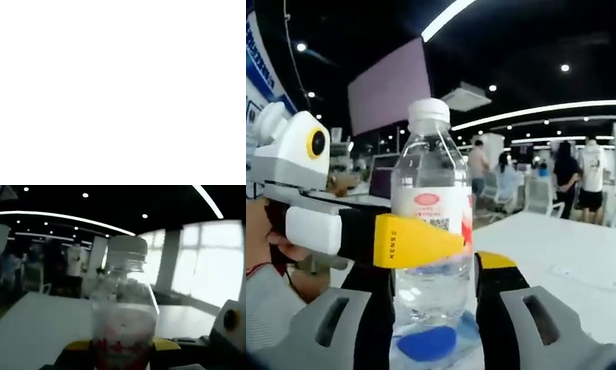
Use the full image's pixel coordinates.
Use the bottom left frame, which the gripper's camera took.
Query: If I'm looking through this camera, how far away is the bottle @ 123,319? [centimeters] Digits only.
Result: 7.4
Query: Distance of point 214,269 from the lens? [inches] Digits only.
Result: 70.9
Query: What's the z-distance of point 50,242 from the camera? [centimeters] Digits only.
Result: 241.3
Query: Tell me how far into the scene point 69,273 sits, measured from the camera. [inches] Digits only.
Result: 95.3
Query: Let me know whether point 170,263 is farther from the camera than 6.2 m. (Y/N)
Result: N
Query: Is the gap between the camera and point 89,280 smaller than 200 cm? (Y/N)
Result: N
